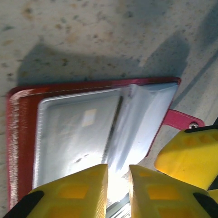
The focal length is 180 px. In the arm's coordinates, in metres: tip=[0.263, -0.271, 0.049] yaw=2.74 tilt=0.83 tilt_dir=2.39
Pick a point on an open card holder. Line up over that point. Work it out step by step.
Open card holder: pixel (20, 127)
Spot straight below the gripper: (83, 141)
Gap right in the image ≈ -0.028 m
Gap up in the image ≈ 0.032 m
Image right, in the arm's axes = (cos(yaw), sin(yaw)) = (cos(2.74), sin(2.74)) = (-0.920, 0.391)
Image up, in the arm's axes = (-sin(yaw), cos(yaw)) = (-0.391, -0.920)
Move = gap right × image right + gap up × image up = -0.028 × (-0.920, 0.391) + 0.032 × (-0.391, -0.920) = (0.013, -0.040) m
Goal = tip + move = (0.263, -0.271) + (0.013, -0.040) = (0.276, -0.311) m
Distance to move = √(0.013² + (-0.040)²) = 0.042 m
Lined up already (within 0.02 m)? 0.042 ≥ 0.02, so no
